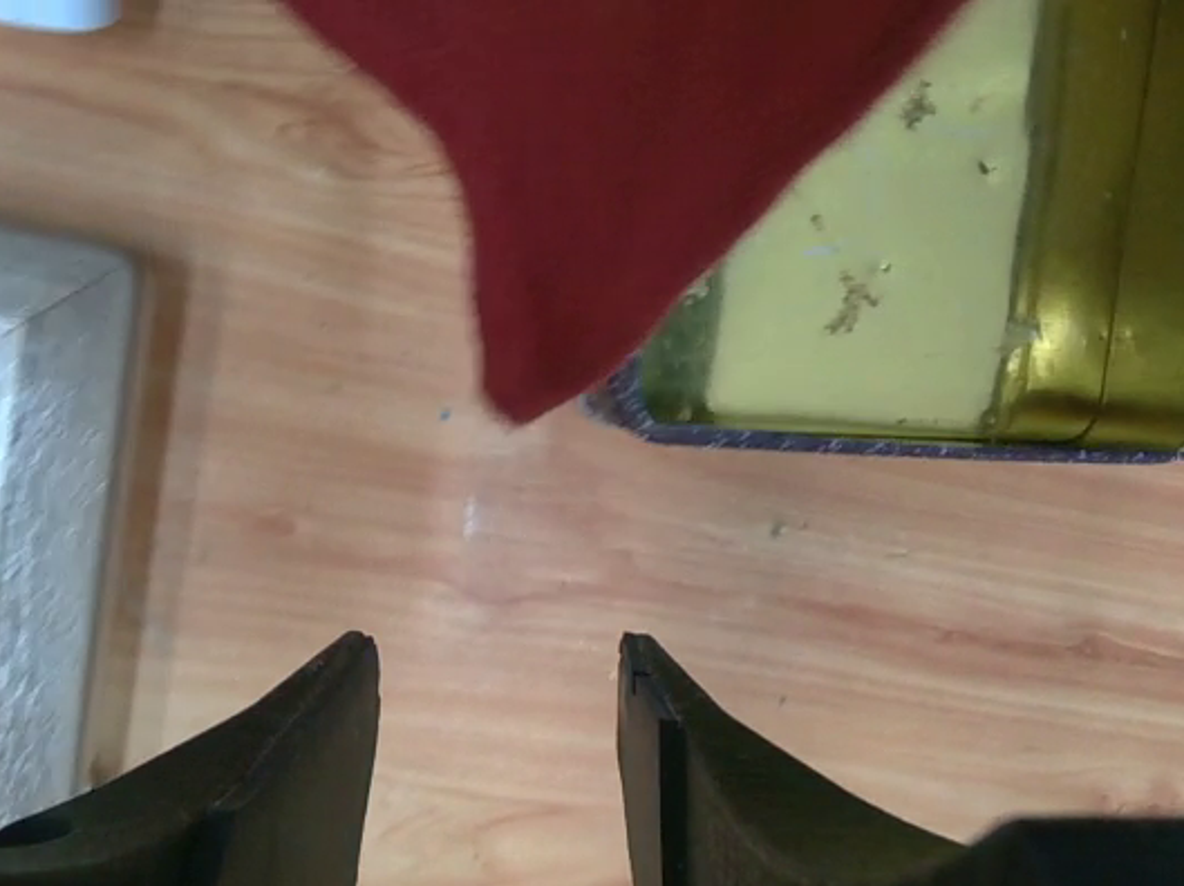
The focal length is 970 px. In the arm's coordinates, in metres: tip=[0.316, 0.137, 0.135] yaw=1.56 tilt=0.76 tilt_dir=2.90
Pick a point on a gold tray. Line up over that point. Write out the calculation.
Gold tray: at (1120, 274)
Where the gripper would land: (422, 547)
Offset right in the picture ~ 0.211 m
Offset up in the picture ~ 0.077 m
Picture right, in the arm's axes = (cos(yaw), sin(yaw)) = (cos(1.56), sin(1.56)) = (0.011, 1.000)
Picture up, in the arm's axes = (-sin(yaw), cos(yaw)) = (-1.000, 0.011)
Move = offset right * picture right + offset up * picture up = 0.211 * (0.011, 1.000) + 0.077 * (-1.000, 0.011) = (-0.075, 0.212) m
Target = tip + move = (0.316, 0.137) + (-0.075, 0.212) = (0.241, 0.349) m
Distance to move = sqrt((-0.075)**2 + 0.212**2) = 0.225 m
Lined up before the move (within 0.02 m)? 0.225 >= 0.02, so no
